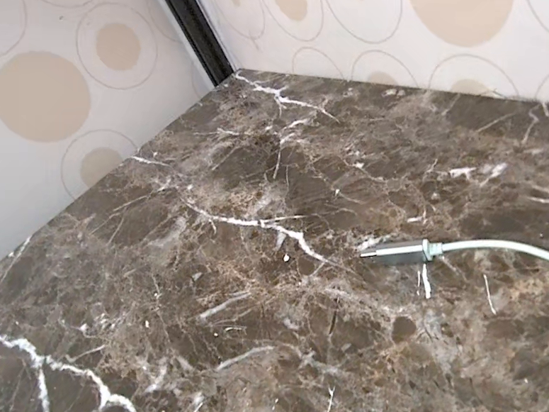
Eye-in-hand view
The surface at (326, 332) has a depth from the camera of 311 mm.
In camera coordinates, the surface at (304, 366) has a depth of 302 mm.
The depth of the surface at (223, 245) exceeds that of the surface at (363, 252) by 107 mm.
